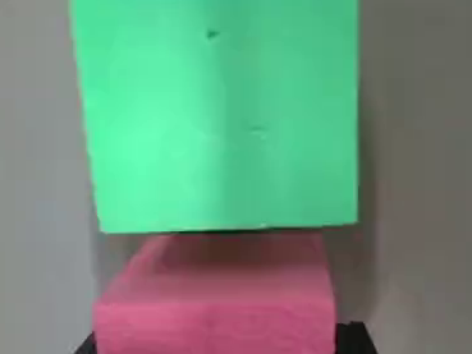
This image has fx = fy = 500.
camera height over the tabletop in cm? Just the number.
16.5

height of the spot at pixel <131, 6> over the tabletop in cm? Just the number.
5.5

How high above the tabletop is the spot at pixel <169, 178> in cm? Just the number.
5.6

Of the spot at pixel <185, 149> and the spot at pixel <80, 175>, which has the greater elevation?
spot at pixel <185, 149>

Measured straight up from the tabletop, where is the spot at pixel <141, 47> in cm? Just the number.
5.5

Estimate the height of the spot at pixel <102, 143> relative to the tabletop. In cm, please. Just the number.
5.6

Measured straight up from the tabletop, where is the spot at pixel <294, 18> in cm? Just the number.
5.5

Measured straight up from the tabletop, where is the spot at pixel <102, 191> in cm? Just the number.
5.6

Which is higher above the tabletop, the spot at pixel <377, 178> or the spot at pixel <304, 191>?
spot at pixel <304, 191>

